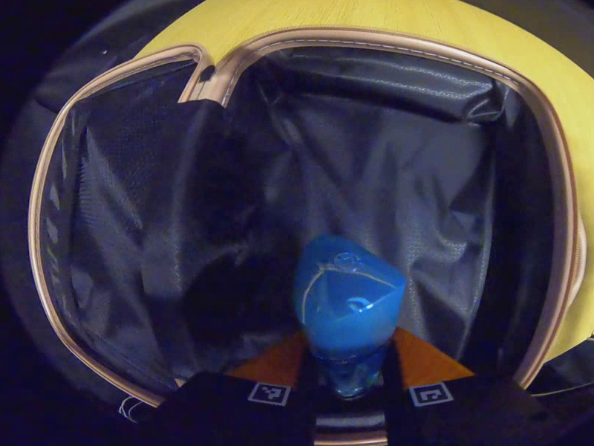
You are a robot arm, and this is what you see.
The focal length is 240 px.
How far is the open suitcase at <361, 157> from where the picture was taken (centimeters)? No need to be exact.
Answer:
15
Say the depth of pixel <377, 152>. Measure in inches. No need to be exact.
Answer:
6
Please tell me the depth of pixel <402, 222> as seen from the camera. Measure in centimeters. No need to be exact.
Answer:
15
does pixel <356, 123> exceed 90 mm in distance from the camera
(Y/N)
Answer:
Y
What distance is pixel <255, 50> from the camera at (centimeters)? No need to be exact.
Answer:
11
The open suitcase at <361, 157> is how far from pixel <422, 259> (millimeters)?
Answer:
90
